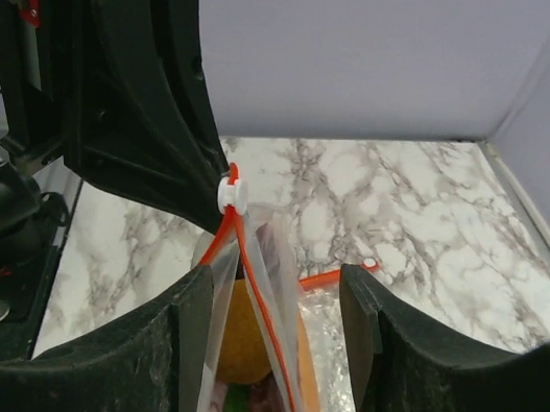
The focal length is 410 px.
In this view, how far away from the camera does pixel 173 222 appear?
0.601 meters

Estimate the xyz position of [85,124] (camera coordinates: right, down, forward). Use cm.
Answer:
(-7.8, -3.3, 17.2)

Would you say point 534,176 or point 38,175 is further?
point 534,176

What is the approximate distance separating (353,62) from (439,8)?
150mm

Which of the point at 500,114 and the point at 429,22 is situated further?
the point at 500,114

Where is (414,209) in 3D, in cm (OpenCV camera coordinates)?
(22.7, 0.5, 65.7)

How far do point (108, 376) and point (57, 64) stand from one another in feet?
0.402

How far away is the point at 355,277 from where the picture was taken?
124 mm

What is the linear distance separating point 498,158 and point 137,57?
0.795 metres

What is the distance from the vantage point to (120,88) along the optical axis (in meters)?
0.151

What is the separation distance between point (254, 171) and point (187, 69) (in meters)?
0.511

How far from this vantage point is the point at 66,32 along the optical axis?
0.139 metres

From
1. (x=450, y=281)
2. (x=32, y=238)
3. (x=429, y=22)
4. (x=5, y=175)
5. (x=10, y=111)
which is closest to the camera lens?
(x=10, y=111)

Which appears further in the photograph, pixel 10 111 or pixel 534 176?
pixel 534 176

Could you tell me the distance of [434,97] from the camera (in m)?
0.740

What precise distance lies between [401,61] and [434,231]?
11.40 inches

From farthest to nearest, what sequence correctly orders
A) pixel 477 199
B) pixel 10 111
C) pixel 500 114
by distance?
pixel 500 114, pixel 477 199, pixel 10 111

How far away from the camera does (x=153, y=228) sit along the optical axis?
59.1 centimetres

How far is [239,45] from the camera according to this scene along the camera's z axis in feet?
2.138

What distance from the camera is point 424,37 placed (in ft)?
2.151

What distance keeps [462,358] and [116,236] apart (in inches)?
22.53

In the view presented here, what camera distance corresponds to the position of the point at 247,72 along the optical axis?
0.687 m

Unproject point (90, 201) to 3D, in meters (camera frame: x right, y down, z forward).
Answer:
(-0.271, -0.006, 0.615)
